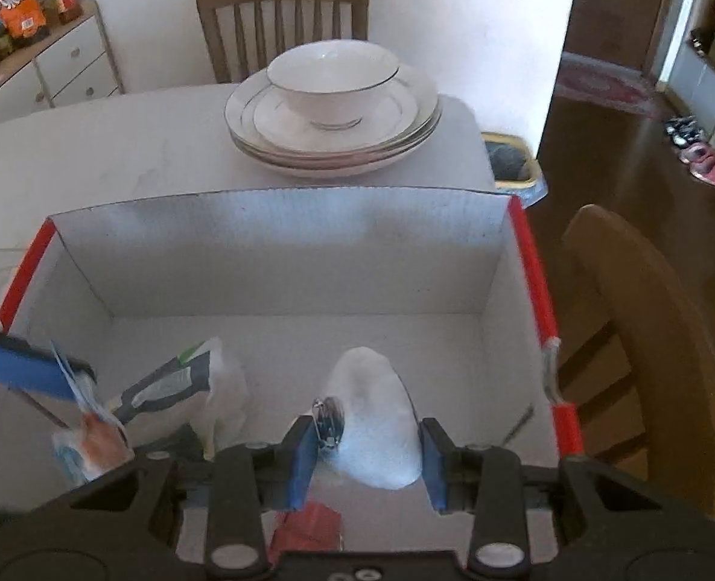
How far does the tabletop near (78, 152) lie from the point of view of this shot?
approx. 18.8 inches
What's the depth to the open box near (283, 224)?
approx. 9.6 inches
Estimate how far from the lens the bowl near (334, 76) is.
approx. 14.8 inches
Compute the norm of the vector from the surface at (645, 123) to the tabletop near (78, 152).
approx. 97.7 inches
Tell me if the surface at (475, 488) is beyond 9 inches from the camera.
no
Give me the depth of the surface at (268, 438).
approx. 10.1 inches
Of the surface at (130, 477) and the surface at (142, 332), which one is farther from the camera?
the surface at (142, 332)
How far off is the bowl near (334, 76) from the open box near (283, 224)?
approx. 8.2 inches
